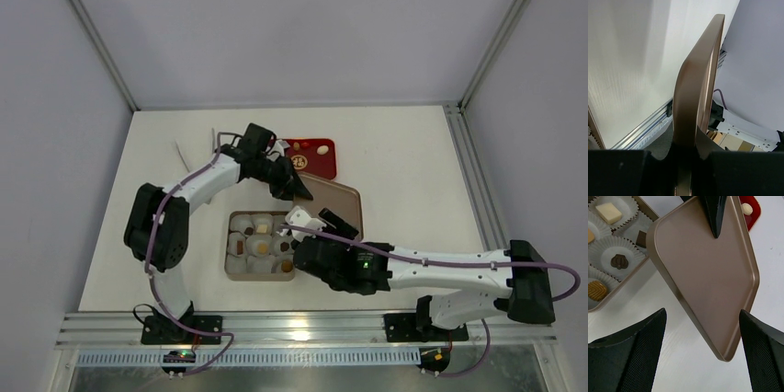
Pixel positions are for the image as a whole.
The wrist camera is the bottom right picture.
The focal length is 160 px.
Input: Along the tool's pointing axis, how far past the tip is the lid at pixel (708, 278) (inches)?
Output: The lid at pixel (708, 278) lies ahead of the gripper tips, along the gripper axis, by 2.0 in.
